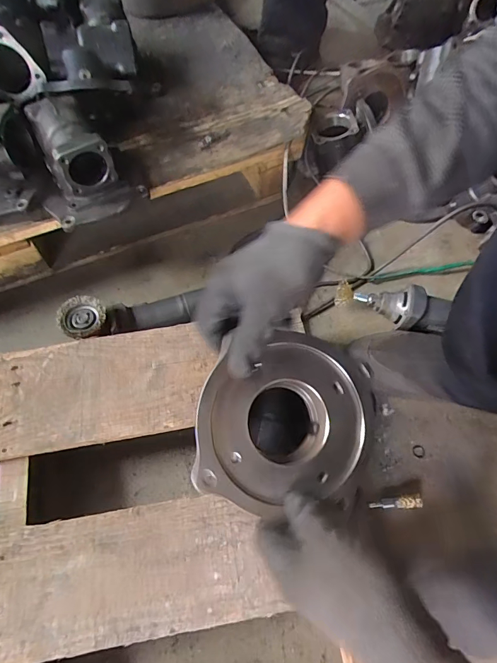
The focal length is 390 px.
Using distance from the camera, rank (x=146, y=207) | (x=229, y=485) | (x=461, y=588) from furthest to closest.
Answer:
1. (x=146, y=207)
2. (x=461, y=588)
3. (x=229, y=485)

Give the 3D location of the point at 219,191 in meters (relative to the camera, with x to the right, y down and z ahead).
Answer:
(-0.057, -0.273, 0.762)

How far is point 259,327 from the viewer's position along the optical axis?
0.315 m

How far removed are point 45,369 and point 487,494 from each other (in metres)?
0.612

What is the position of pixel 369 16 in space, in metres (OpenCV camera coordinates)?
(0.316, -0.824, 1.026)

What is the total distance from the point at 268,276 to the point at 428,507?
16.62 inches

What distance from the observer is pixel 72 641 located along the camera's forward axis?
38.0cm

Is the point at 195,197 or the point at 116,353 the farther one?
the point at 195,197

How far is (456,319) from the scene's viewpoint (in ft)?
1.313

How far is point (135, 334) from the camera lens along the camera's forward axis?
525 millimetres

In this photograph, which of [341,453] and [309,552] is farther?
[341,453]

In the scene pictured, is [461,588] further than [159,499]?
No

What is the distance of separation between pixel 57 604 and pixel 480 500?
0.527 meters

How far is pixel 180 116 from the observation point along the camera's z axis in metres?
0.697

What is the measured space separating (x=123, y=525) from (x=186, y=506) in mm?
69

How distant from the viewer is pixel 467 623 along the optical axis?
16.94 inches

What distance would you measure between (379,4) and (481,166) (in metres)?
1.027

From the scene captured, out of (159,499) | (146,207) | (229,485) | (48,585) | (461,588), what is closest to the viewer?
(229,485)

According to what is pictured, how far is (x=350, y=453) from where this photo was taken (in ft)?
1.148

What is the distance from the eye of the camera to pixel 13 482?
45.9cm

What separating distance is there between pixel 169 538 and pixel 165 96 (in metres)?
0.731

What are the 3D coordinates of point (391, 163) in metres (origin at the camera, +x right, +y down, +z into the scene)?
(0.109, -0.128, 0.299)

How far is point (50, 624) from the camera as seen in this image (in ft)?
1.264
